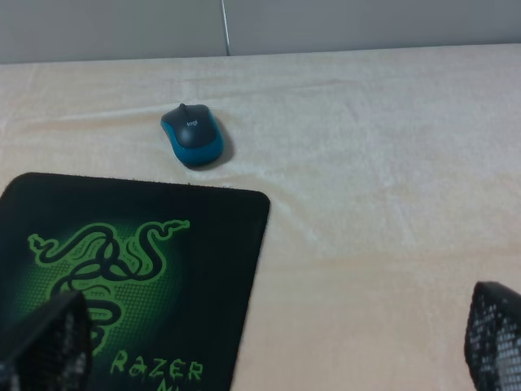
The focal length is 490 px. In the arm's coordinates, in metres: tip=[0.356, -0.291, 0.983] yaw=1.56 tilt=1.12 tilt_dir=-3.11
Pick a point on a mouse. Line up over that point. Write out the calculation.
Mouse: pixel (190, 126)
Going straight down, the gripper lands: below the image
Error right in the image ≈ -0.093 m
Error up in the image ≈ 0.339 m
Image right, in the arm's axes = (cos(yaw), sin(yaw)) = (cos(1.56), sin(1.56)) = (0.011, 1.000)
Image up, in the arm's axes = (-sin(yaw), cos(yaw)) = (-1.000, 0.011)
Move = error right * image right + error up * image up = -0.093 * (0.011, 1.000) + 0.339 * (-1.000, 0.011) = (-0.340, -0.089) m
Goal = tip + move = (0.356, -0.291) + (-0.340, -0.089) = (0.016, -0.380) m
Length of the move = sqrt((-0.340)^2 + (-0.089)^2) = 0.351 m
Lined up before moving (within 0.02 m)? 0.351 >= 0.02, so no
